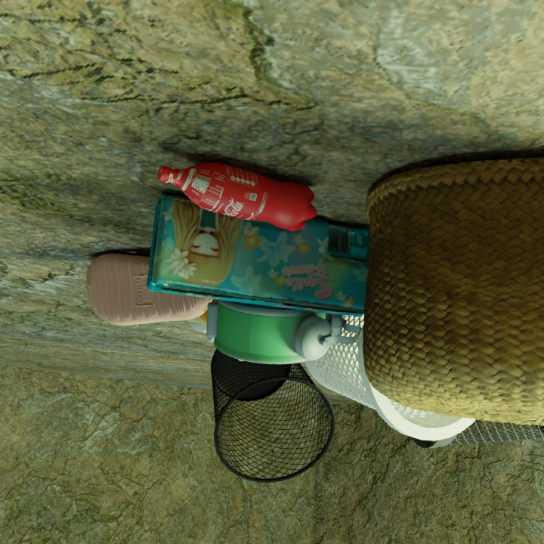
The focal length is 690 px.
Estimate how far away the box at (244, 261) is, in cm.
69.0
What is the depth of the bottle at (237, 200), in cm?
59.1
